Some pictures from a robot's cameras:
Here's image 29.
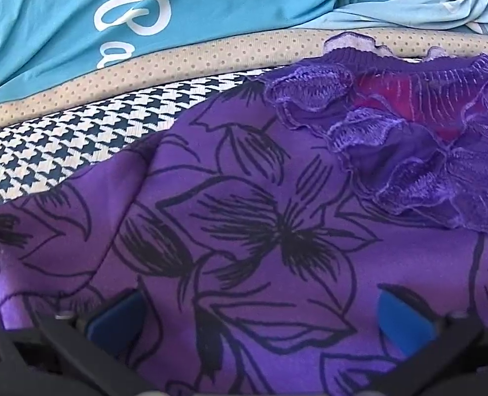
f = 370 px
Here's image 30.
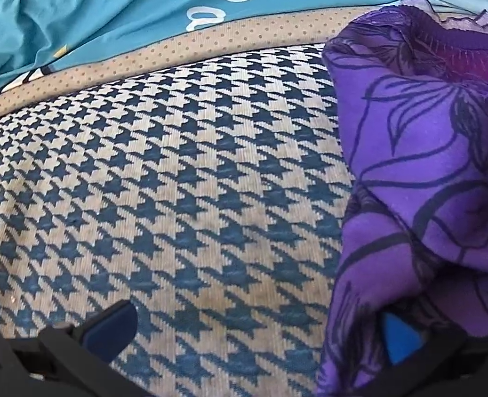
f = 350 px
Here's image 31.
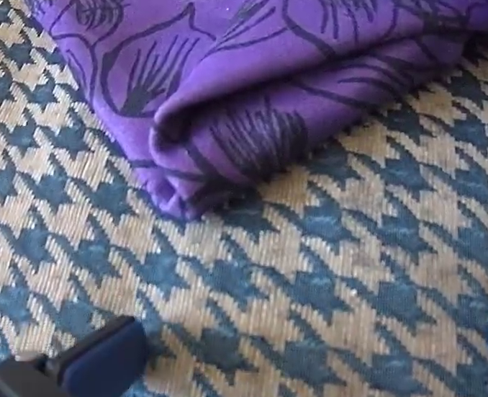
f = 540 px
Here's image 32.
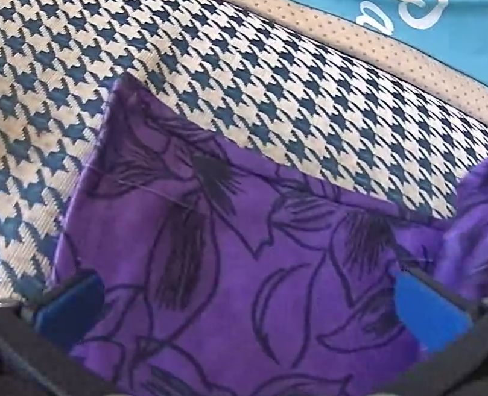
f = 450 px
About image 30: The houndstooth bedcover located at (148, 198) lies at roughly 20.5 centimeters from the camera.
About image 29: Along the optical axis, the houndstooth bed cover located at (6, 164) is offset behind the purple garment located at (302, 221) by 9.3 centimeters.
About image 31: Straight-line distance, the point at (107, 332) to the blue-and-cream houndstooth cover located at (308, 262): 6.5 centimeters.
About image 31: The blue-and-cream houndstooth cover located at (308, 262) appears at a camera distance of 16.1 centimeters.
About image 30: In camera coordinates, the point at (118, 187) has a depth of 21.4 centimeters.
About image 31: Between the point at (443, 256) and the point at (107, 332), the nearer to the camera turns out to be the point at (107, 332).
